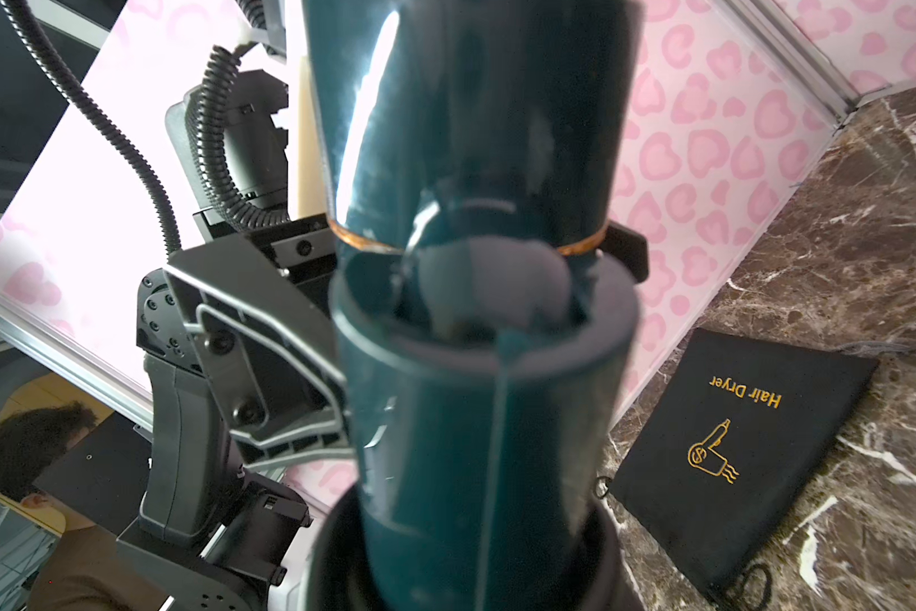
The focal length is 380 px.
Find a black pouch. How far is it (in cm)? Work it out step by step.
Location: (757, 401)
Edges: (677, 567), (780, 344)
Apparent span = √((780 - 677)² + (567 - 344)²) = 246 px
Physical span ≈ 24.8 cm
Distance from the camera = focal length × physical span / apparent span = 380 × 24.8 / 246 = 38.3 cm
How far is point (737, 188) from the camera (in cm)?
62.6
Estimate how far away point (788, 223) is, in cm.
52.8
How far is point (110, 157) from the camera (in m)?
0.569
